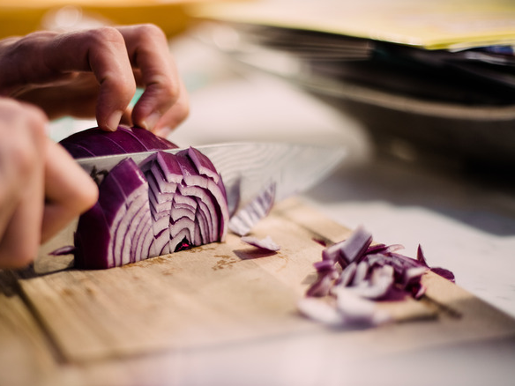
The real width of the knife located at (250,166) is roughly 1.4 in.
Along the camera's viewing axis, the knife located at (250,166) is 17.6 in out.
